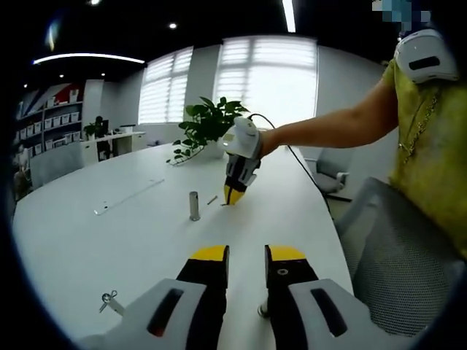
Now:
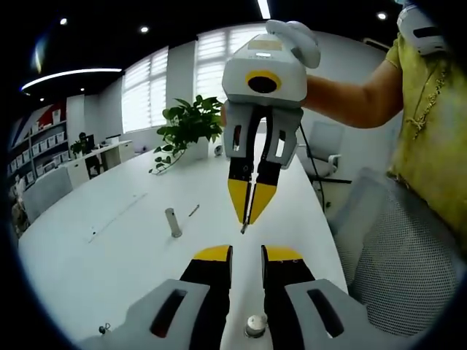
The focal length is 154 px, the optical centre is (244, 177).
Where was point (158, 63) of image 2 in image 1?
[181, 61]
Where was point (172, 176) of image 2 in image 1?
[189, 168]
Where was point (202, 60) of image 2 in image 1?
[225, 64]
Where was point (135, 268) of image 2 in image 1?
[149, 244]
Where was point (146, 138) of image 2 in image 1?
[160, 132]
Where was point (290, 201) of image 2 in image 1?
[302, 204]
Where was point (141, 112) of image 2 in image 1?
[158, 107]
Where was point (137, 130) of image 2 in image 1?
[152, 123]
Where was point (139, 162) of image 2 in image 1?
[155, 152]
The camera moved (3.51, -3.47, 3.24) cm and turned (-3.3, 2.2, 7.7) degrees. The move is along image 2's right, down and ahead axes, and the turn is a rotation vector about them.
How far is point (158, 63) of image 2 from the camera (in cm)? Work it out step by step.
Same point in image 1: (181, 61)
Lens distortion: too large to triangulate
Estimated depth ≈ 217.0 cm
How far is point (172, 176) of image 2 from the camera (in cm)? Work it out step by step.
Same point in image 1: (189, 168)
Lens distortion: too large to triangulate
Estimated depth ≈ 61.1 cm
